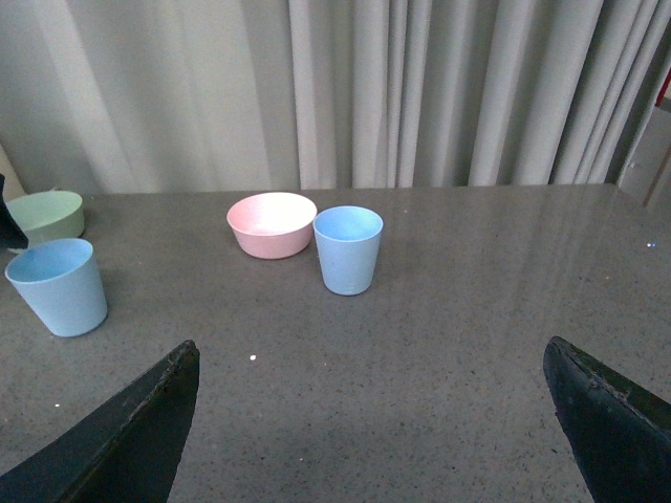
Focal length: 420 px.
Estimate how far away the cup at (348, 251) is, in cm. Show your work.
True size ≈ 10.3 cm
Edge pixels: (348, 206), (348, 294)
Size in the image = 294 - 206 = 88 px
Depth = focal length × true size / size in the image = 420 × 10.3 / 88 = 49.2 cm
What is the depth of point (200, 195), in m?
0.713
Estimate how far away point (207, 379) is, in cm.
38.4
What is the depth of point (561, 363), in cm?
9.2
